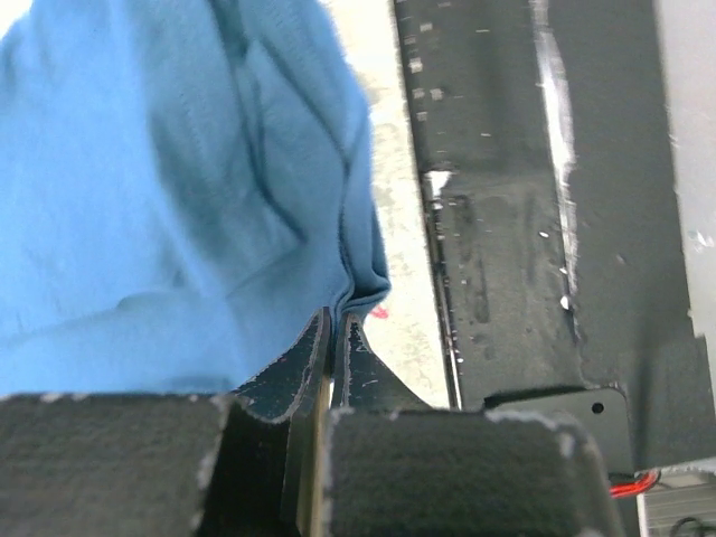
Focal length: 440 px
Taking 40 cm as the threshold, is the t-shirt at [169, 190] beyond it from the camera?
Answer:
No.
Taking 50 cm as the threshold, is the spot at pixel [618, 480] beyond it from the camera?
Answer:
No.
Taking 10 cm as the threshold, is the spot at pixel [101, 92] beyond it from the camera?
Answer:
Yes.
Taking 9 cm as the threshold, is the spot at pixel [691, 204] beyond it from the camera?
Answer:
Yes.
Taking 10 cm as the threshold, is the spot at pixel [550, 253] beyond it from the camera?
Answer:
Yes.
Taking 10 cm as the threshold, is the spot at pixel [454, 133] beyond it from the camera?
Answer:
Yes.
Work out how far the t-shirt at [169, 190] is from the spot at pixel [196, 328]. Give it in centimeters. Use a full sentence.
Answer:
The t-shirt at [169, 190] and the spot at pixel [196, 328] sit about 6.6 cm from each other.
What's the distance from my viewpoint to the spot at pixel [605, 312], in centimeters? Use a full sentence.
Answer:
Along the camera's viewing axis, the spot at pixel [605, 312] is 21.9 cm out.
